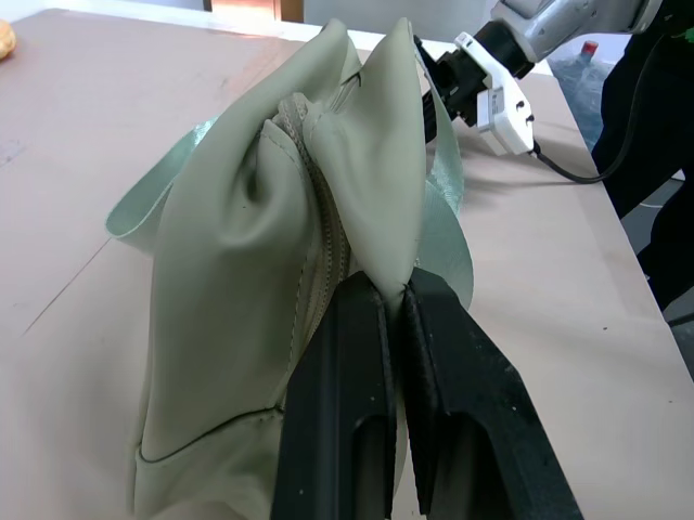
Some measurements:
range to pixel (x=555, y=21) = 32.6 centimetres
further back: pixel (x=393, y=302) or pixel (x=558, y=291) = Pixel (x=558, y=291)
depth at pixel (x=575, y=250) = 33.7 centimetres
